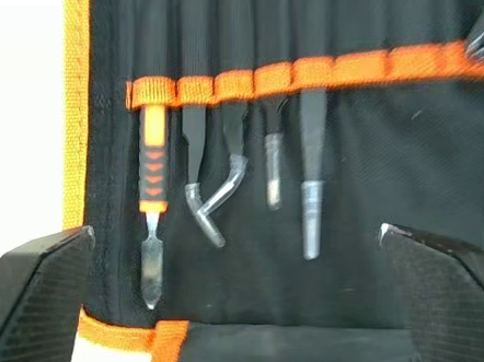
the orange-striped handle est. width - 10 millimeters
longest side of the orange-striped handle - 40 millimeters
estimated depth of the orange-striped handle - 160 millimeters
